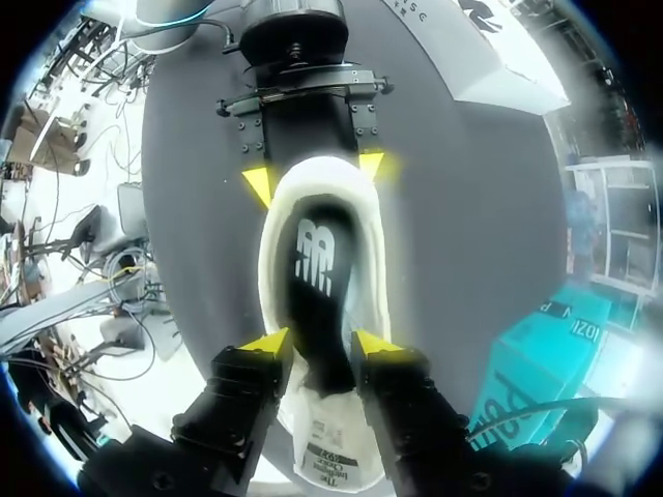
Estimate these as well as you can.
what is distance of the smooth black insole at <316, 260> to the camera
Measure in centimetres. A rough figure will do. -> roughly 16 cm
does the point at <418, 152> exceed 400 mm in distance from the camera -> no
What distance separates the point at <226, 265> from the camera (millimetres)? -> roughly 198 mm
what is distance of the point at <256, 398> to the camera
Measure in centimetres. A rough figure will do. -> roughly 7 cm
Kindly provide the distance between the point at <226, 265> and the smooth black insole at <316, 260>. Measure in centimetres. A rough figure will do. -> roughly 10 cm
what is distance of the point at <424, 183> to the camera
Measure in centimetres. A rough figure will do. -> roughly 20 cm
